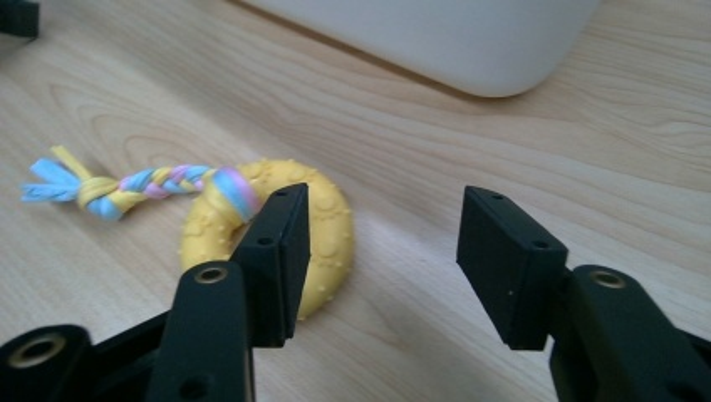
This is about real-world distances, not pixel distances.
**Compute the norm of the vector from the spot at pixel (379, 34) to the spot at pixel (321, 377).**
15.5 cm

**Of the spot at pixel (129, 113) and the spot at pixel (59, 20), which one is farther from the camera?**
The spot at pixel (59, 20)

**I want to know how far the spot at pixel (418, 27) is from the camera.**
16.0 cm

**the depth at the spot at pixel (321, 377)?**
13.1 cm

**Which one is more in the foreground, the spot at pixel (379, 34) or the spot at pixel (700, 280)?**
The spot at pixel (700, 280)

